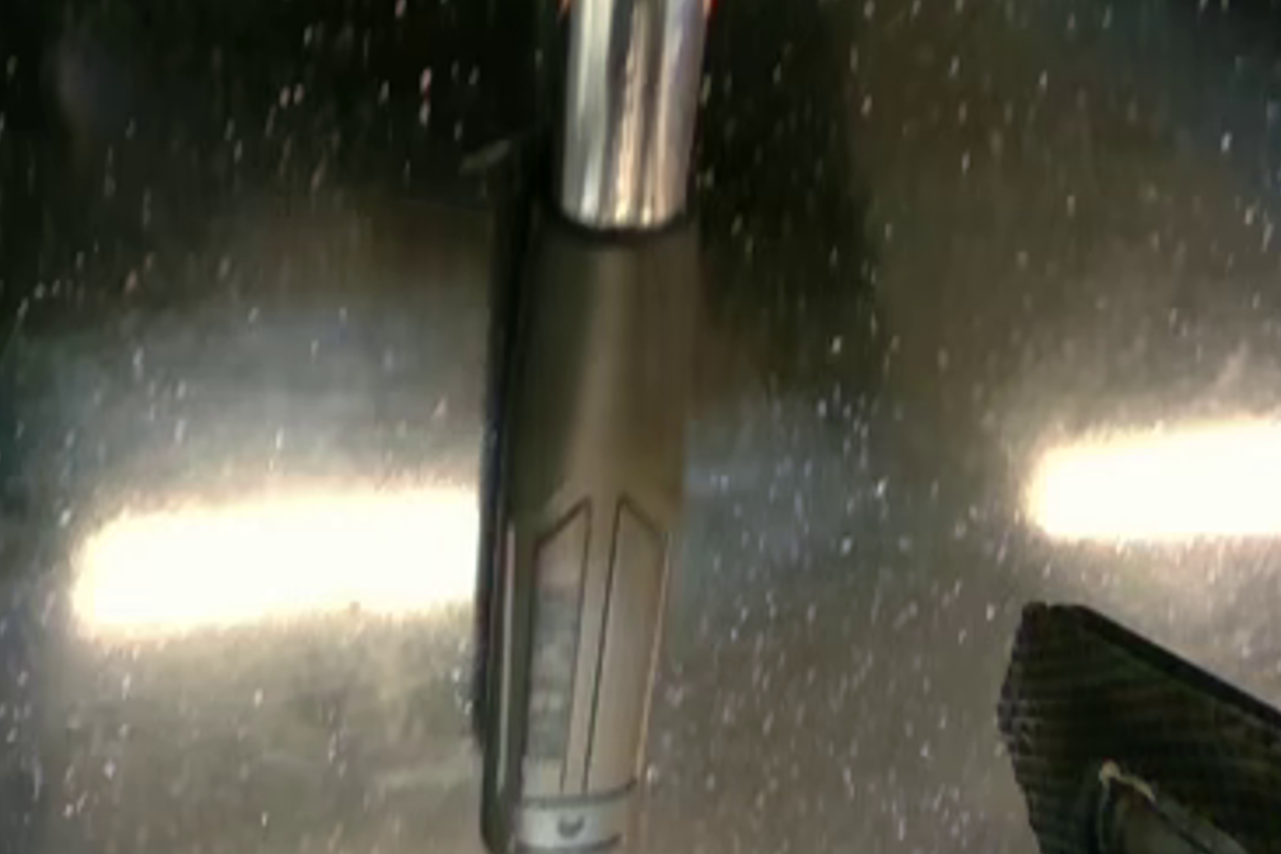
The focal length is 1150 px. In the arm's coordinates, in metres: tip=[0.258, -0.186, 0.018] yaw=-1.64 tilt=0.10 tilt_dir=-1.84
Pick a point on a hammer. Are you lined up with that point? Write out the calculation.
Hammer: at (586, 509)
Where the gripper would land: (467, 464)
Error right in the picture ≈ 0.011 m
Error up in the picture ≈ 0.000 m
Picture right, in the arm's axes = (cos(yaw), sin(yaw)) = (cos(-1.64), sin(-1.64)) = (-0.069, -0.998)
Picture up, in the arm's axes = (-sin(yaw), cos(yaw)) = (0.998, -0.069)
Move = error right × picture right + error up × picture up = 0.011 × (-0.069, -0.998) + 0.000 × (0.998, -0.069) = (-0.001, -0.011) m
New position = tip + move = (0.258, -0.186) + (-0.001, -0.011) = (0.257, -0.197) m
Distance to move = √((-0.001)² + (-0.011)²) = 0.011 m
Lined up (within 0.02 m)? 0.011 < 0.02, so yes
